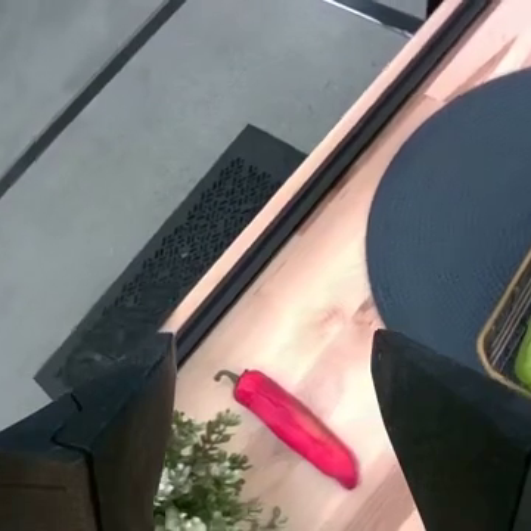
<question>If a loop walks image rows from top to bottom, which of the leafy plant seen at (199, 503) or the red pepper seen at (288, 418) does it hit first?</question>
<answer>The red pepper.</answer>
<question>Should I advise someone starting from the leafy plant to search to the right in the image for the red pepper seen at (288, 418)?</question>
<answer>Yes.</answer>
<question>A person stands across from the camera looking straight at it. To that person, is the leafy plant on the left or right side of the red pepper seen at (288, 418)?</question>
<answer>Right.</answer>
